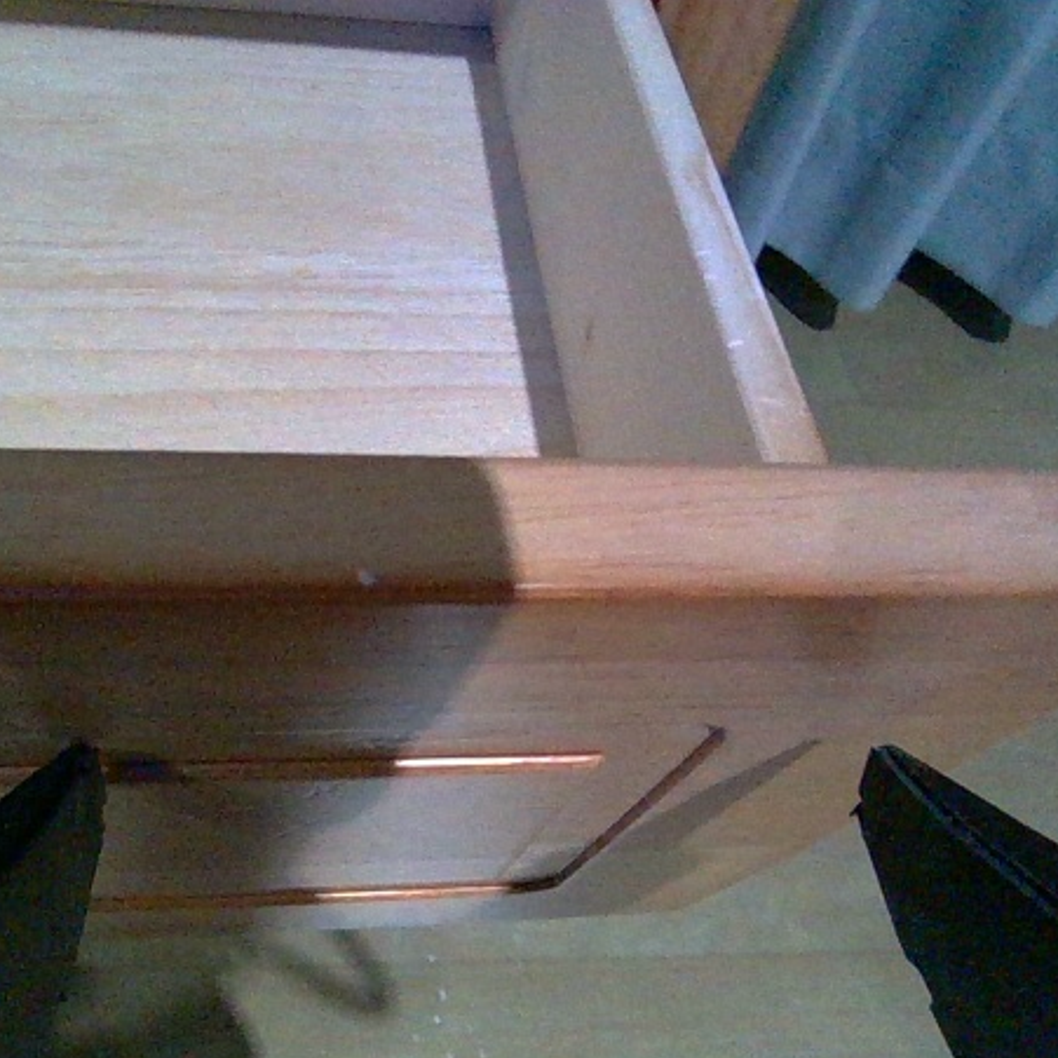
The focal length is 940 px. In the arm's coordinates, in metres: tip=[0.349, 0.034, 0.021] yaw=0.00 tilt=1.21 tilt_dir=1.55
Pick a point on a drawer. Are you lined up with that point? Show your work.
Drawer: at (355, 679)
Where the gripper would land if lowered straight down: (472, 781)
Gap right in the image ≈ -0.013 m
Gap up in the image ≈ 0.002 m
Image right, in the arm's axes = (cos(yaw), sin(yaw)) = (cos(0.00), sin(0.00)) = (1.000, 0.000)
Image up, in the arm's axes = (-sin(yaw), cos(yaw)) = (0.000, 1.000)
Move = gap right × image right + gap up × image up = -0.013 × (1.000, 0.000) + 0.002 × (0.000, 1.000) = (-0.013, 0.002) m
Goal = tip + move = (0.349, 0.034) + (-0.013, 0.002) = (0.336, 0.036) m
Length of the move = √((-0.013)² + 0.002²) = 0.013 m
Lined up (within 0.02 m)? 0.013 < 0.02, so yes
